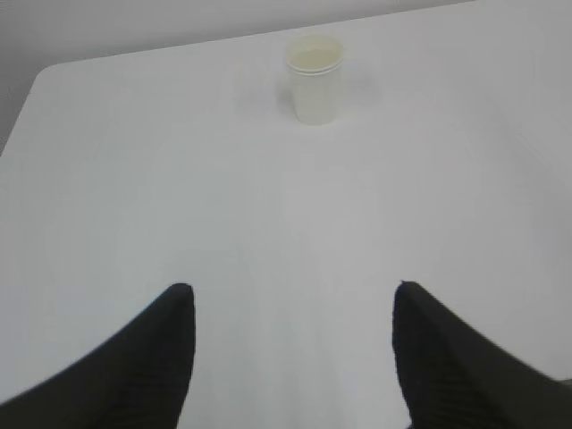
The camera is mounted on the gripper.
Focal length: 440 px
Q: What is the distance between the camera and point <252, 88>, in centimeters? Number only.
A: 58.5
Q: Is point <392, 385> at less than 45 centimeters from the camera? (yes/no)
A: Yes.
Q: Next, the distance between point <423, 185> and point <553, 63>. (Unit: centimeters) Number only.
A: 27.2
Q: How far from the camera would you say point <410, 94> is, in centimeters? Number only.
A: 54.6
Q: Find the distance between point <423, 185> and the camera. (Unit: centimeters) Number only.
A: 45.0
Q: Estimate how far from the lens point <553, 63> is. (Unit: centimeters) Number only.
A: 55.6
